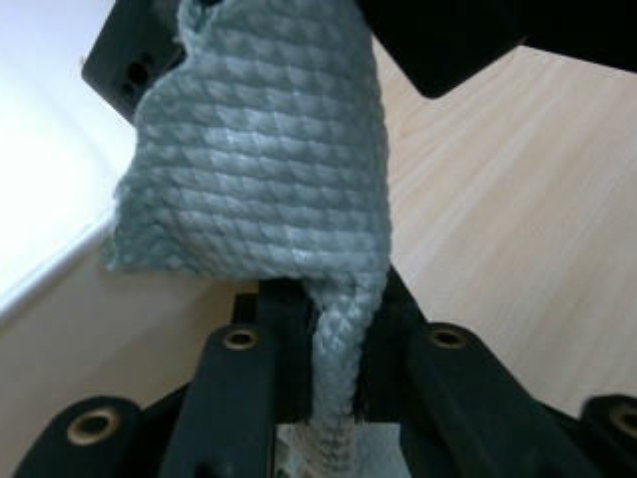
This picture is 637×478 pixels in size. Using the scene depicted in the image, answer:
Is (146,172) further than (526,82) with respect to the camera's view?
No

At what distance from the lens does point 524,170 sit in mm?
255

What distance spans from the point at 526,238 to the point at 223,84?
0.20m

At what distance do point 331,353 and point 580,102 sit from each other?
281mm

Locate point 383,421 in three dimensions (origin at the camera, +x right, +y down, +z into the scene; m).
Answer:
(0.012, 0.033, 0.080)

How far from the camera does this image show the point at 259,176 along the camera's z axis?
0.07 m

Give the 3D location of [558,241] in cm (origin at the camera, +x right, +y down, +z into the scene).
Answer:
(11.9, 0.2, 22.5)

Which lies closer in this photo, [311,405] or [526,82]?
[311,405]

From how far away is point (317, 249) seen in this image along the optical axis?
0.08 metres

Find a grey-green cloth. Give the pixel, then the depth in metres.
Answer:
(257, 150), 0.072 metres

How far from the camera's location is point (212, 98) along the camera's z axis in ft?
0.22

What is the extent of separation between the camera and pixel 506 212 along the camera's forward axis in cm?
23.9

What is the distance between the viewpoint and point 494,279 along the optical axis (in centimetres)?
21.5

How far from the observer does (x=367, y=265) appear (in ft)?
0.26

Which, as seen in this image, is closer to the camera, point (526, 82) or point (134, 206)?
point (134, 206)

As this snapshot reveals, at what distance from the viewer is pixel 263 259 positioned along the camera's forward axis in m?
0.08

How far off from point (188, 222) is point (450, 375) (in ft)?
0.17

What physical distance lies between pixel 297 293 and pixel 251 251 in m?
0.01
